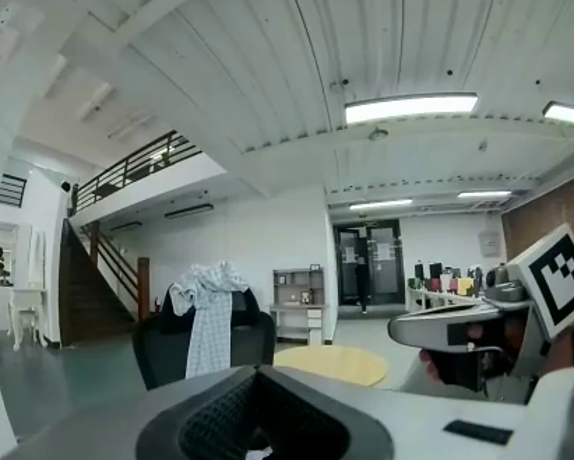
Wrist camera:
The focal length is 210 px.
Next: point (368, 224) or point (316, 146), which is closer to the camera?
point (316, 146)

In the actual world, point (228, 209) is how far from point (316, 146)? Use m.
2.33 m

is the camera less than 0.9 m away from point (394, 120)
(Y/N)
N

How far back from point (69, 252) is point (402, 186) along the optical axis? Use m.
2.29 m

